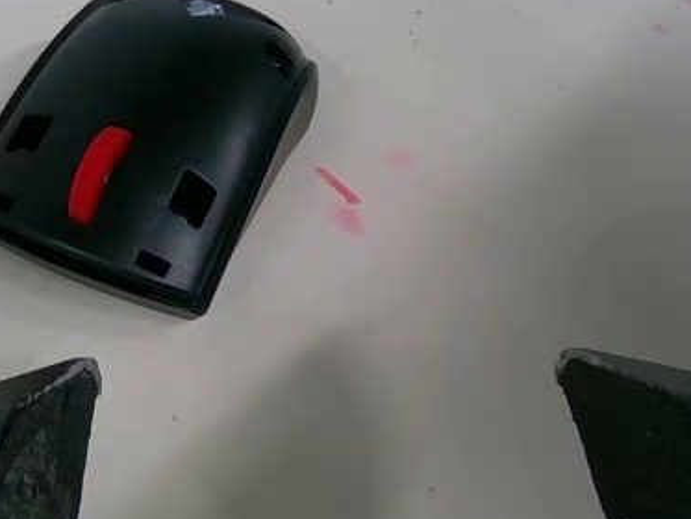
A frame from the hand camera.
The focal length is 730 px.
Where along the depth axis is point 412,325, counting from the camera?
Approximately 14.9 cm
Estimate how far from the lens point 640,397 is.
Approximately 8.7 cm
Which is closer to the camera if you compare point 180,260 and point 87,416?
Point 87,416
